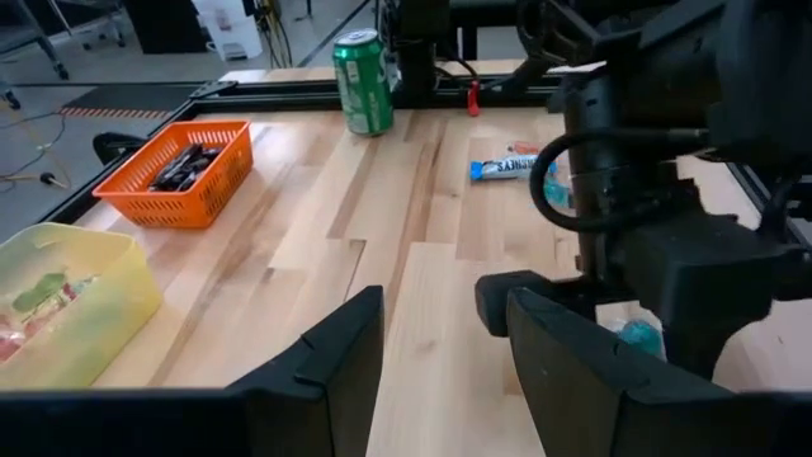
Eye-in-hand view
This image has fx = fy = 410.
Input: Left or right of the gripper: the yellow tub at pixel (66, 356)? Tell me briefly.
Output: The yellow tub? left.
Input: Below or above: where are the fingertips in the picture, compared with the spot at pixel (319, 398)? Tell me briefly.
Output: In the picture, the fingertips are above the spot at pixel (319, 398).
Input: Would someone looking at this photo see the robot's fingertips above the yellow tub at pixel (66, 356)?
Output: Yes.
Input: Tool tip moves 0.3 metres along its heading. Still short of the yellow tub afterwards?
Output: no
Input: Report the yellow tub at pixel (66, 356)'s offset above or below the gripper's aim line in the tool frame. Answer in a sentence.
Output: Move 0.126 metres down.
